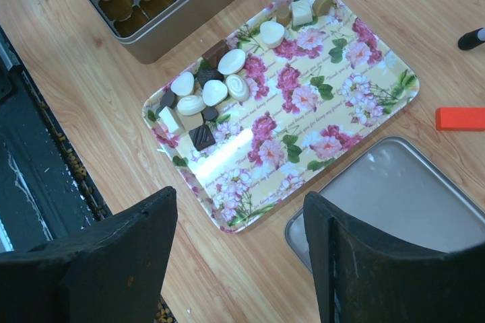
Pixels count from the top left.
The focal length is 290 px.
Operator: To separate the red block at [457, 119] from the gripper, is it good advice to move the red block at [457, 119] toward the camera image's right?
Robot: yes
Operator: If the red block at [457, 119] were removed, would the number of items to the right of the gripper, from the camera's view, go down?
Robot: yes
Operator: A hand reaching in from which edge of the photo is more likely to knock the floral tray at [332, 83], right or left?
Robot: right
